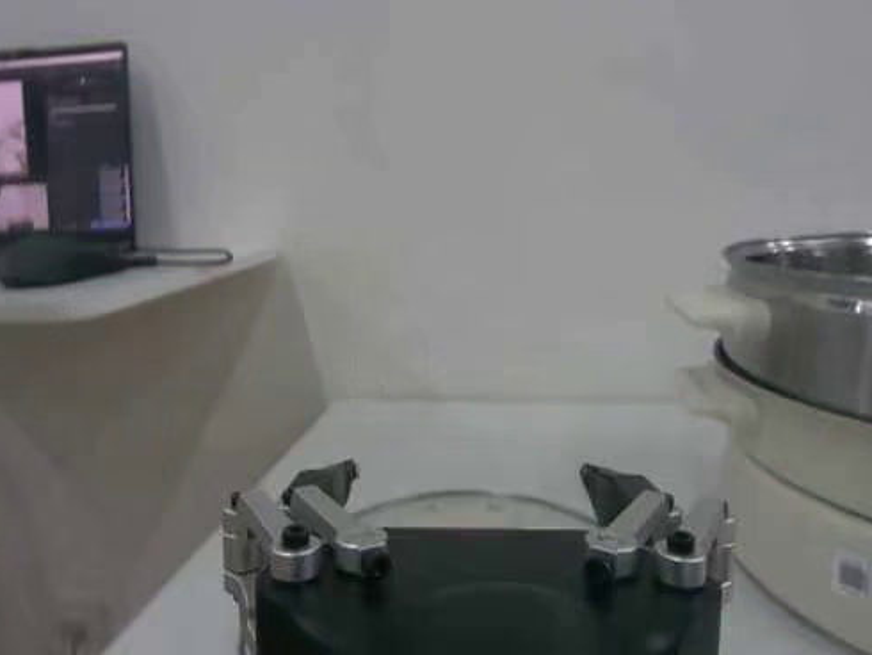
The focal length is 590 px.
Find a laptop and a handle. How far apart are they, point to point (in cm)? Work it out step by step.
Laptop: at (9, 120), depth ≈ 74.4 cm
Handle: at (718, 308), depth ≈ 36.3 cm
Difference in the image plane ≈ 77.6 cm
Depth difference = 74.4 - 36.3 = 38.1 cm
Distance = √(difference in the image plane² + depth difference²) = √(77.6² + 38.1²) = 86.4 cm
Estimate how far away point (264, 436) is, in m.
0.830
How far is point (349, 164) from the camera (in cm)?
72.1
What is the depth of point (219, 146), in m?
0.744
